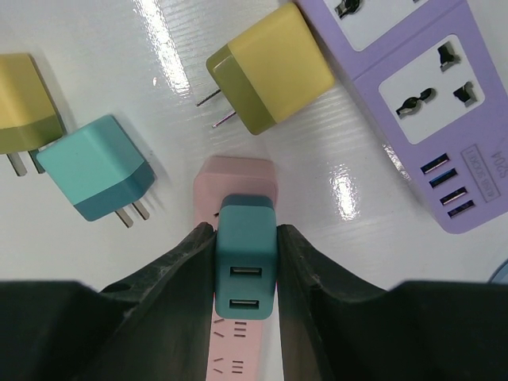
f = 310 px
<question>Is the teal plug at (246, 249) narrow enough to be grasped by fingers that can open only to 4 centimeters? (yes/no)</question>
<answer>Yes.</answer>
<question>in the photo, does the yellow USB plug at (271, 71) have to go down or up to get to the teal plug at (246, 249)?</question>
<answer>Down.</answer>
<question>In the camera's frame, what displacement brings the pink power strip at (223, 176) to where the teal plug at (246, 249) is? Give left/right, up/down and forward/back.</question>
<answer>Right 1.2 centimeters, then down 2.8 centimeters, then back 4.0 centimeters.</answer>
